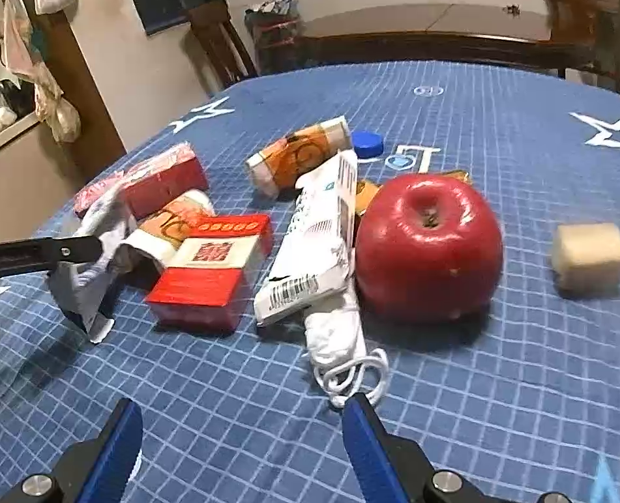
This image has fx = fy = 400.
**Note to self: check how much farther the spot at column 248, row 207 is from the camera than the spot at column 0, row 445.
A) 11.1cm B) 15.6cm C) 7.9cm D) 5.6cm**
B) 15.6cm

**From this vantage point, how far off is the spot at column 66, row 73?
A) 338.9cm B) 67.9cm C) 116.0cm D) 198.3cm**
C) 116.0cm

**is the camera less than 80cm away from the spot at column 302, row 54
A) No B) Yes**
A) No

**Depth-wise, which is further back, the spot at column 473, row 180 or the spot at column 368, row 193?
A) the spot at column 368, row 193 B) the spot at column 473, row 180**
B) the spot at column 473, row 180

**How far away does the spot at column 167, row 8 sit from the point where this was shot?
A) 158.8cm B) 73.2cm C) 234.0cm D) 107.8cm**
A) 158.8cm

